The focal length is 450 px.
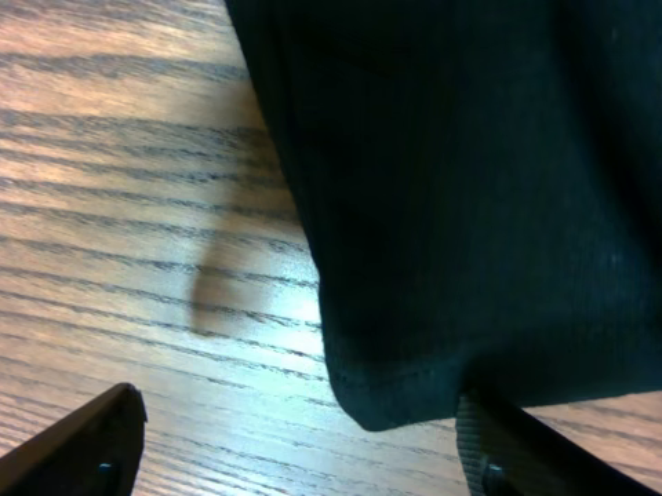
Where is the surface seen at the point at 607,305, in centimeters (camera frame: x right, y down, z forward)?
(5.6, 1.2, 9.4)

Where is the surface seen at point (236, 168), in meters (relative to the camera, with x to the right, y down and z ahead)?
(-0.020, -0.017, 0.094)

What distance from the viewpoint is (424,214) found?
0.092 meters

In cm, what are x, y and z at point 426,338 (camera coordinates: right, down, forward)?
(2.1, 2.0, 9.9)

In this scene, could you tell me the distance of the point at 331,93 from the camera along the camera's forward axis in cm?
8.6

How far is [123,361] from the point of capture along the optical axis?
0.117m

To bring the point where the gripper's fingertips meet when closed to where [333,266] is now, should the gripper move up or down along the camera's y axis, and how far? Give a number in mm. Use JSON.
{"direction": "up", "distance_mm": 30}

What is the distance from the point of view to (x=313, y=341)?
0.356 feet

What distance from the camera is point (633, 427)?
0.109 meters

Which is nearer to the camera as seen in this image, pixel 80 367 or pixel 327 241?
pixel 327 241

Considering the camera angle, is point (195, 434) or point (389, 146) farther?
point (195, 434)

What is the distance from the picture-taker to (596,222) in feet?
0.294

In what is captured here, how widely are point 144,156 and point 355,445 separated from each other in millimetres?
90

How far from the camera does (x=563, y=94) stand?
82 millimetres

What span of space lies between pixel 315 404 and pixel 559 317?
0.200 ft

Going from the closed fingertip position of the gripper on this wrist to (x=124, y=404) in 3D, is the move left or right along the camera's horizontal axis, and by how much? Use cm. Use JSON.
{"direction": "left", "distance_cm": 3.3}

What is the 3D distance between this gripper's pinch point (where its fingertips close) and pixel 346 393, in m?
0.018

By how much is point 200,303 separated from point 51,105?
0.055 m

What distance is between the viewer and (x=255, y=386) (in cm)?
11.5

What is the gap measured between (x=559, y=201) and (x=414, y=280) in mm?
32

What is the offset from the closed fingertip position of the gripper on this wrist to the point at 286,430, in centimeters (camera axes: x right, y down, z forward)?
(-0.5, 1.5, 2.6)

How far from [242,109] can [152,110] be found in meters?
0.019

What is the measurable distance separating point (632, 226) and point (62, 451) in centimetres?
10.5

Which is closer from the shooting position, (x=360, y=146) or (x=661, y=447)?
(x=360, y=146)

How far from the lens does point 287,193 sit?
95 mm
